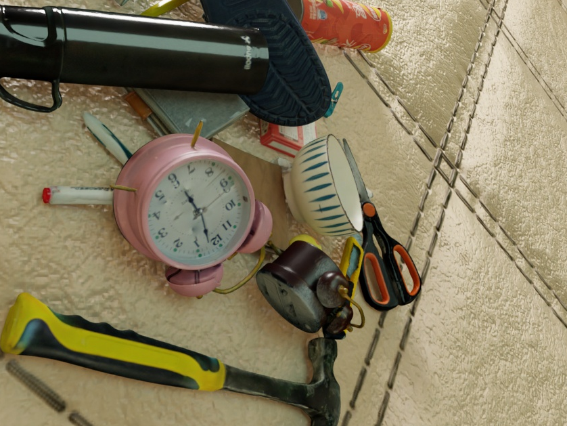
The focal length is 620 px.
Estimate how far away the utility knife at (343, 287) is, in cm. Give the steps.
Edges: (348, 236), (350, 331)
True size parallel to the image plane ≈ 10.5 cm
Apparent size = sqrt((350 - 348)^2 + (331 - 236)^2) = 95 px
Depth = focal length * true size / apparent size = 620 * 10.5 / 95 = 68.5 cm
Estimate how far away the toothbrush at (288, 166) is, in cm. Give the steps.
Edges: (272, 161), (371, 197)
True size parallel to the image plane ≈ 13.2 cm
Apparent size = sqrt((371 - 272)^2 + (197 - 161)^2) = 105 px
Depth = focal length * true size / apparent size = 620 * 13.2 / 105 = 77.9 cm
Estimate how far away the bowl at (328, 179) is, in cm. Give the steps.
Edges: (329, 134), (329, 236)
True size parallel to the image plane ≈ 11.6 cm
Apparent size = 236 - 134 = 102 px
Depth = focal length * true size / apparent size = 620 * 11.6 / 102 = 70.5 cm
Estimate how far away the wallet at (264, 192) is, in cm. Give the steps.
Edges: (222, 141), (284, 249)
True size parallel to the image plane ≈ 13.1 cm
Apparent size = sqrt((284 - 222)^2 + (249 - 141)^2) = 125 px
Depth = focal length * true size / apparent size = 620 * 13.1 / 125 = 65.0 cm
